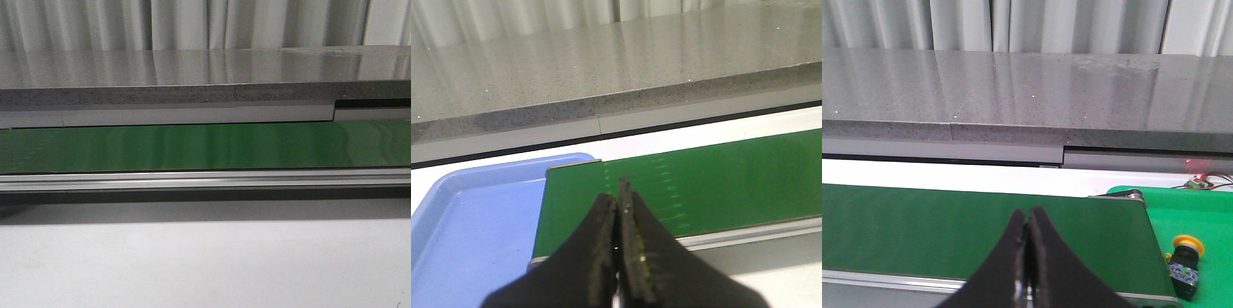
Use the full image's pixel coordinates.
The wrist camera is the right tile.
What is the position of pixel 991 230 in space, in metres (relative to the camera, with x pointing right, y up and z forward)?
(-0.043, -0.106, 0.398)

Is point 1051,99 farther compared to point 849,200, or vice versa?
point 1051,99

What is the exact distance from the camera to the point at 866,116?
2.077ft

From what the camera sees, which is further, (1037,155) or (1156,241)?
(1037,155)

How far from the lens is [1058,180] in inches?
24.03

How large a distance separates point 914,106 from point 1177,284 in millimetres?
574

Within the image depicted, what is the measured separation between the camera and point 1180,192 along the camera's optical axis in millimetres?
529

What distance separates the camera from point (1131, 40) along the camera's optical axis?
118.5cm

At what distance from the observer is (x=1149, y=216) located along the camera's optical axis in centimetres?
51.8

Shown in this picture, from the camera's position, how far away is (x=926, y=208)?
43.5cm

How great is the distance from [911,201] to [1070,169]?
323mm

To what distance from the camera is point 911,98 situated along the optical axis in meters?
0.730

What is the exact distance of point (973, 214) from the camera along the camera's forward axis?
424 millimetres

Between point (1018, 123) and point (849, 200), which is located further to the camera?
point (1018, 123)

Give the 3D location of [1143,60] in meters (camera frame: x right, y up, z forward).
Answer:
(0.386, 0.279, 1.042)

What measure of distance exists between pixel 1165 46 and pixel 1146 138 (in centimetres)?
70.4

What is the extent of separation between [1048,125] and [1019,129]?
5.5 centimetres
